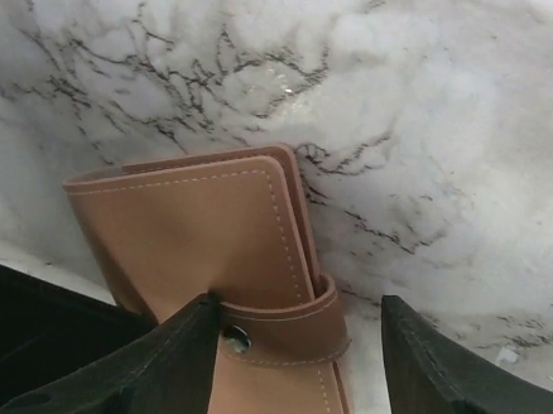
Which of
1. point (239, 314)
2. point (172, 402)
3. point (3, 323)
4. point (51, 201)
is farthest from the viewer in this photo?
point (51, 201)

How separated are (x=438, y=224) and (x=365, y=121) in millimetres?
35

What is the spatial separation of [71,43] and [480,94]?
118 millimetres

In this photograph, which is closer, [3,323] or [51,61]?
[3,323]

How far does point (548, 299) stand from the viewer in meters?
0.134

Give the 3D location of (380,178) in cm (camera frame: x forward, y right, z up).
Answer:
(13.8, 2.9, 0.8)

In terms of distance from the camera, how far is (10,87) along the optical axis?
6.67 inches

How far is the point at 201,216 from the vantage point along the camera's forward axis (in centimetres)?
13.9

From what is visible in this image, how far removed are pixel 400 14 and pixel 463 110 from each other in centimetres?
2.8

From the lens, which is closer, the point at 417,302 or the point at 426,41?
the point at 426,41

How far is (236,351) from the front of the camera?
151 mm

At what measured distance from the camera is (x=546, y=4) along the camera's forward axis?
10.9cm

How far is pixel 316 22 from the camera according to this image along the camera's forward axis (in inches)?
5.06

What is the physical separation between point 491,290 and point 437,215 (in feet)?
0.094

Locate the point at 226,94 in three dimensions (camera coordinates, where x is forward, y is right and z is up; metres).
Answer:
(0.144, -0.014, 0.032)

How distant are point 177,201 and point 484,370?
0.091 meters

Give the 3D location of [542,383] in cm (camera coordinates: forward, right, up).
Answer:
(14.4, 8.3, -5.5)

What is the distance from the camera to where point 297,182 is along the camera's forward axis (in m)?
0.138

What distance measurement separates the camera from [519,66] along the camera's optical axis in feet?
0.380

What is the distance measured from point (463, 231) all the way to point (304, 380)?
6.6 centimetres

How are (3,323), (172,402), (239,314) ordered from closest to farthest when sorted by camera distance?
1. (172,402)
2. (3,323)
3. (239,314)

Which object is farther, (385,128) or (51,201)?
(51,201)

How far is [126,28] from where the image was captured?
0.483 feet
